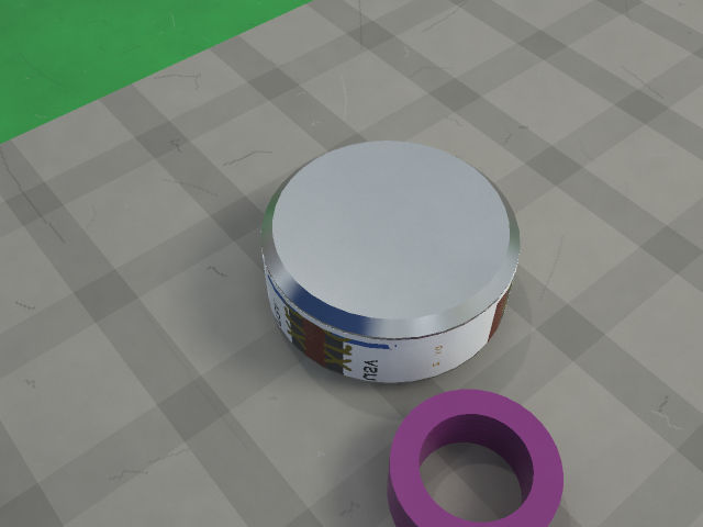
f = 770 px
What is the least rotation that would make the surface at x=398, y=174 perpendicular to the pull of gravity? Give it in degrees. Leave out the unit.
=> 0
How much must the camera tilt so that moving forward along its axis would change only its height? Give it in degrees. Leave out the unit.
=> 38
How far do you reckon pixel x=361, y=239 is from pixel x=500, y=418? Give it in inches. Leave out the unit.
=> 2.7
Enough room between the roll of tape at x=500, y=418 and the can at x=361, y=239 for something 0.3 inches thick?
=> yes
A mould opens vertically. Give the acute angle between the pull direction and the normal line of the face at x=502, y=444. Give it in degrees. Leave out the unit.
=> 90
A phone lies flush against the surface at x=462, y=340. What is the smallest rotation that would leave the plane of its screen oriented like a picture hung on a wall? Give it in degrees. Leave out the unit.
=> 0
